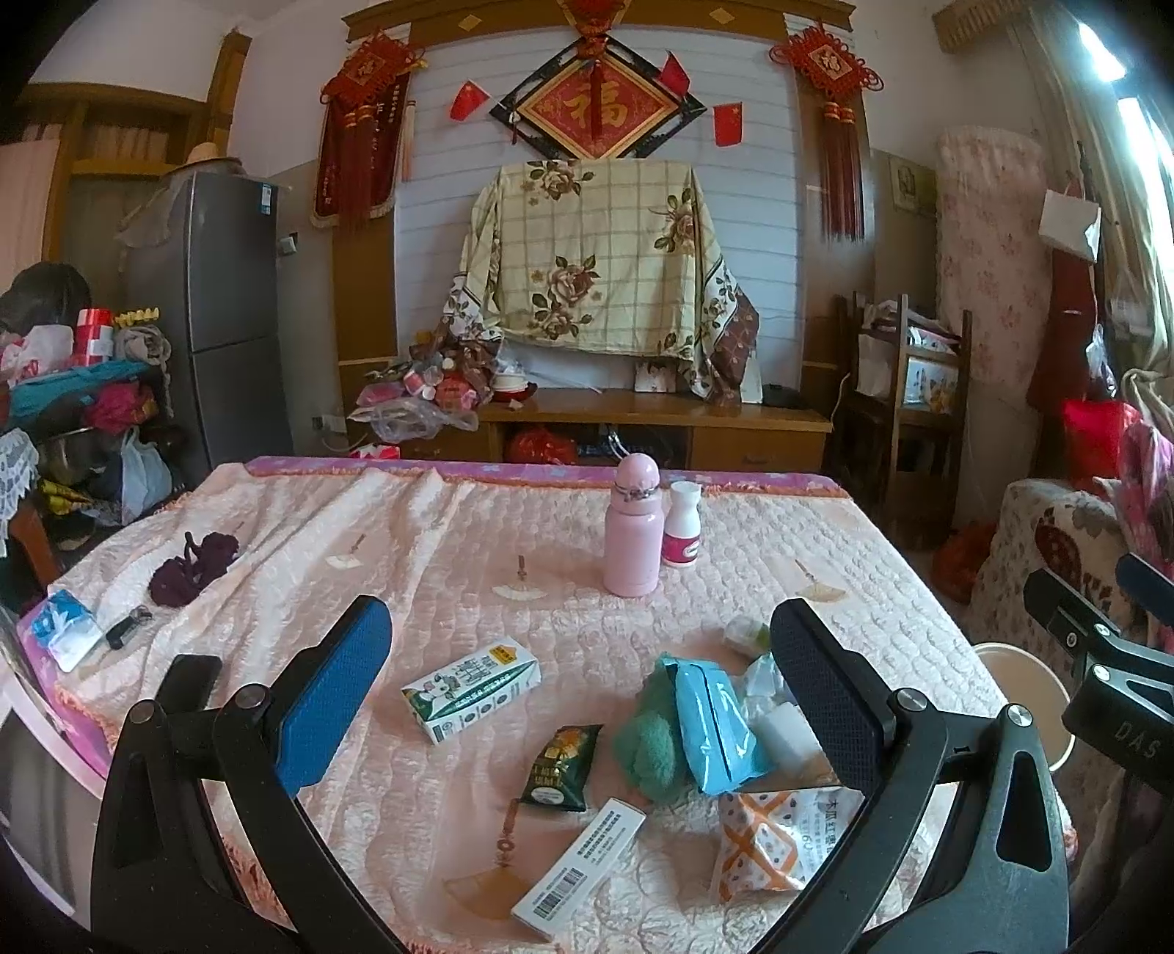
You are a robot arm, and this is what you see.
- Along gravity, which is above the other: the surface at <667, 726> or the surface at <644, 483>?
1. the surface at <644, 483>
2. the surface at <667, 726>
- 1.
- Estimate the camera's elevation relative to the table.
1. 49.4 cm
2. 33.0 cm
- 2.
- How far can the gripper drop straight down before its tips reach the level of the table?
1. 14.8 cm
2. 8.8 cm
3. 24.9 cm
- 3.
